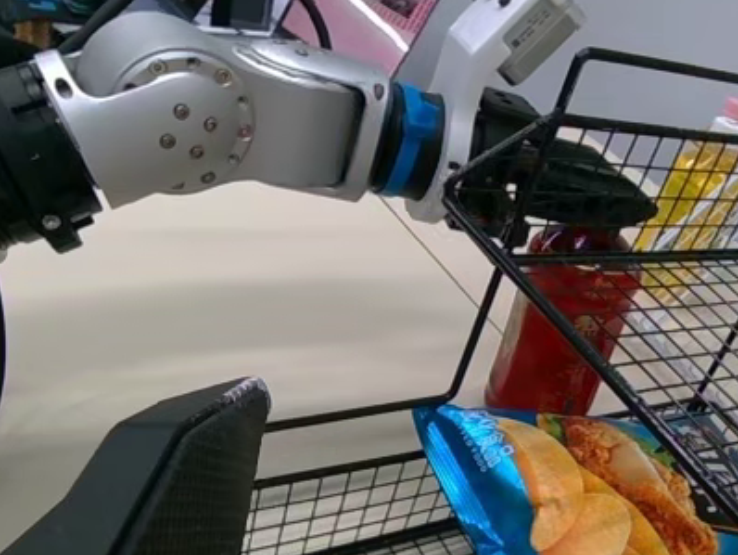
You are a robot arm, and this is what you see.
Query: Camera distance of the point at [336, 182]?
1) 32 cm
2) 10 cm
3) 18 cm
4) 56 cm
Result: 1)
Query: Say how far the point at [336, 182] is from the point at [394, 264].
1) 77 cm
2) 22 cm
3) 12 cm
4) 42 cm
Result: 2)
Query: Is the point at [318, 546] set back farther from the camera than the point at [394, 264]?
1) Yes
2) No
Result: 2)
